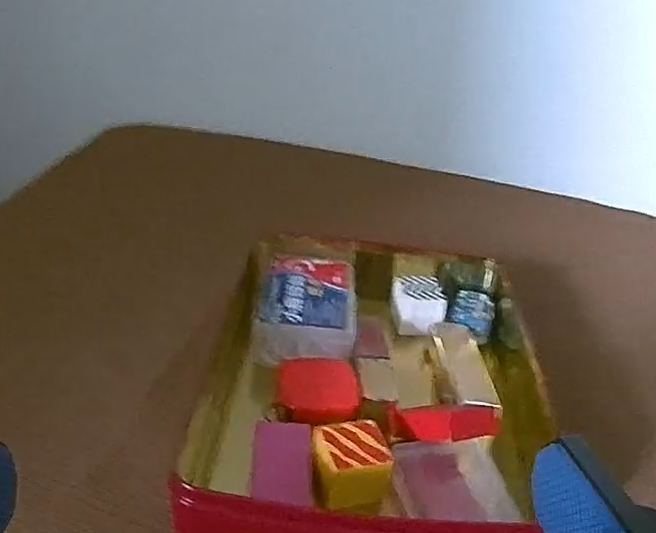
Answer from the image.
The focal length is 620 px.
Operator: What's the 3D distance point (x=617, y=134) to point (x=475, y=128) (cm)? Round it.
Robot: 16 centimeters
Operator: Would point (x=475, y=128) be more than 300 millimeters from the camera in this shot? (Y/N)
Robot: Y
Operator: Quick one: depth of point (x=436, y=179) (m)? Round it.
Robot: 0.70 meters
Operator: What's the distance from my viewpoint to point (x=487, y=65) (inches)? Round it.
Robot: 24 inches
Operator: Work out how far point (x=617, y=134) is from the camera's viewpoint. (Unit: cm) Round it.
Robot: 60 centimeters
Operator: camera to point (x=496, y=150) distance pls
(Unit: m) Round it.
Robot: 0.65 meters
